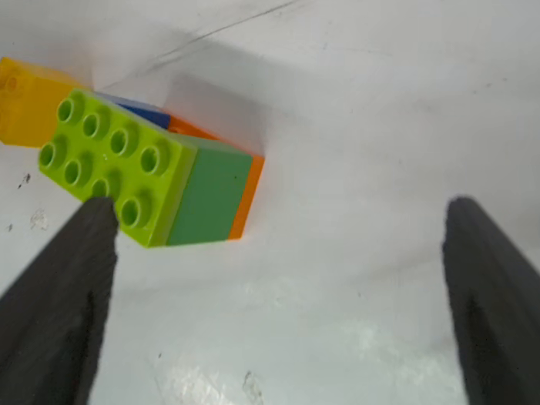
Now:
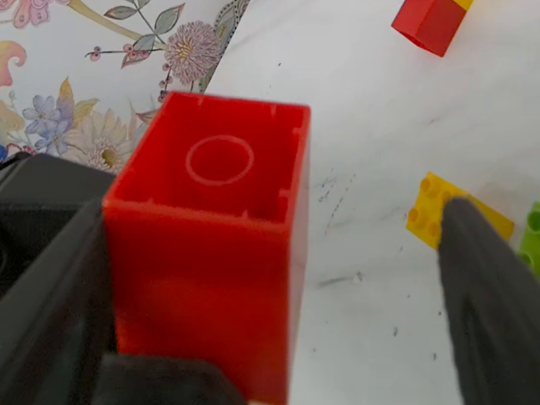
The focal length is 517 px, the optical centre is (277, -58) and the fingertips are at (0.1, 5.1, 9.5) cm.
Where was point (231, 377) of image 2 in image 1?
out of view
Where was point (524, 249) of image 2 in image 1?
[54, 139]
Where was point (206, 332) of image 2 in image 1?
out of view
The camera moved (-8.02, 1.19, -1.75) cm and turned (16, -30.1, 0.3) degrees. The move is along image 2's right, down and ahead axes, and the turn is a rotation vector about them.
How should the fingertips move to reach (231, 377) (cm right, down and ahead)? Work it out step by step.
In image 1: out of view, so can't triangulate
Depth by eye ~ 8.1 cm
Right of the camera ~ -0.7 cm
Down from the camera ~ 6.3 cm
From the fingertips = (right, down, depth) - fingertips = (-0.7, 6.3, 8.1) - (0.1, 5.1, 9.5) = (-0.8, 1.2, -1.4) cm
Between the fingers? yes
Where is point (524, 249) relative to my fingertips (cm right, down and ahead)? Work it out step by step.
In image 1: (54, 139)
Lens distortion: small
Corrected for the turn = (54, 139) rotated by (-16, 30.1, -0.3) degrees = (330, 305)
Shift in x = 330 - 524 = -194 px
Pixels from centre = 330 - 277 = 53 px
Depth = (focal length * move right - pixels from centre * move ahead) / shift = (517 * (-8.02) - 53 * (-1.75)) / (-194) = (-4146.34 - (-92.75)) / (-194) = -4053.59 / (-194) = 20.9 cm
Right of the camera ~ 10.0 cm
Down from the camera ~ 11.6 cm
From the fingertips = (right, down, depth) - fingertips = (10.0, 11.6, 20.9) - (0.1, 5.1, 9.5) = (9.9, 6.5, 11.4) cm
Between the fingers? no
